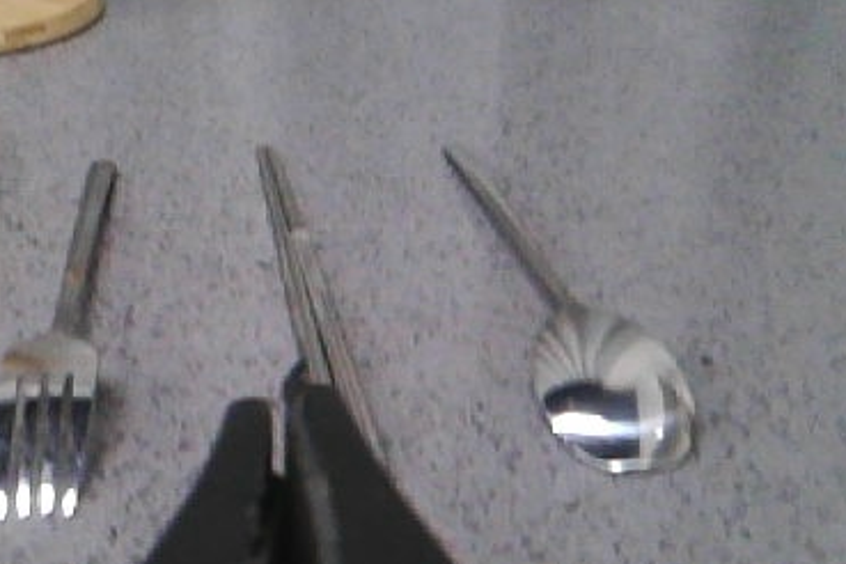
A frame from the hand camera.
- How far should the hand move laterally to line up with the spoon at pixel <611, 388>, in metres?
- right 0.08 metres
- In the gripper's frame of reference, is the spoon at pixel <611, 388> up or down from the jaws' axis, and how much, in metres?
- down 0.07 metres
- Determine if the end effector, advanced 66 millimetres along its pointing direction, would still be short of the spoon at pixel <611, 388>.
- yes
